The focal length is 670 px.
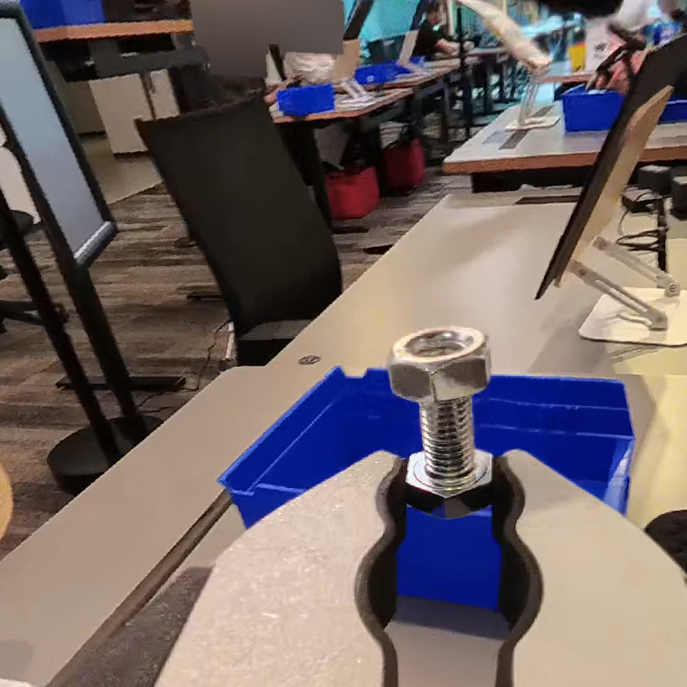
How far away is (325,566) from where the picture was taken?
0.09m

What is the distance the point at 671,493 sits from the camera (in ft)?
1.85

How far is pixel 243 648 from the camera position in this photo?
7.8 cm

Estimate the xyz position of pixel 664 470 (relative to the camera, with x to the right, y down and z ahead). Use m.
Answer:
(0.312, 0.123, 0.600)

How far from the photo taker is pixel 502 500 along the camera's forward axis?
0.12m

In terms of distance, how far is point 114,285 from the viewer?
4.40 metres

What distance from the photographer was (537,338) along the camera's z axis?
1024 mm

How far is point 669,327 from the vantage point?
3.167ft

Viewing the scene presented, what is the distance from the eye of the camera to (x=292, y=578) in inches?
3.55

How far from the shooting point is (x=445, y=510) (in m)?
0.12
